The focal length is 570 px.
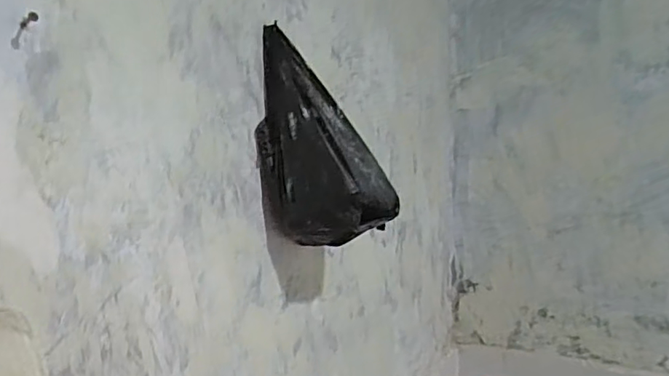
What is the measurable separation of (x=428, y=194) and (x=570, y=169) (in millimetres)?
249

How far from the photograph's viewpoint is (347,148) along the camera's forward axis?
0.575 metres

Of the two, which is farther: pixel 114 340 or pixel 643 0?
pixel 643 0

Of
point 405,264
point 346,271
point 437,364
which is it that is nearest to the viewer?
point 346,271

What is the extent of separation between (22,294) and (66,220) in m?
0.058

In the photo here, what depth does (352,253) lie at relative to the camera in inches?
30.41

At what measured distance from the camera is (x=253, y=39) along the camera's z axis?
0.577m

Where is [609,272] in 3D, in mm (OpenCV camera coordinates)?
(480, 149, 1045)

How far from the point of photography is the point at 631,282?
1.032 m

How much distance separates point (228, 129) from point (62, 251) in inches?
8.23

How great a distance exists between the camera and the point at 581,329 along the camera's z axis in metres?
1.072

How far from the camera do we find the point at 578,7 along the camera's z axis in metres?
1.015

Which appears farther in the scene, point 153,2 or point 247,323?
point 247,323

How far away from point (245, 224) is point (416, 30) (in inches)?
20.88

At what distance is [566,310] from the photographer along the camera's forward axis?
1081 millimetres

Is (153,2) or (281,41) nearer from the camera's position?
(153,2)

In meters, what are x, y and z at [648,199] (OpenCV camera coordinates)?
(0.524, 0.021, 1.010)

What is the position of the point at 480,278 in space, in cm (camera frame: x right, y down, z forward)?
(28.2, 17.6, 113.2)

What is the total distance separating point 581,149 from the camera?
3.415ft

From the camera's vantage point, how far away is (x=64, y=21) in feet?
1.261

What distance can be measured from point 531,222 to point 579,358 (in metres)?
0.262

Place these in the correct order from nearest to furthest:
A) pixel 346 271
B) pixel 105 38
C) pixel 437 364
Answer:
1. pixel 105 38
2. pixel 346 271
3. pixel 437 364

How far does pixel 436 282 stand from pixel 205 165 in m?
0.671
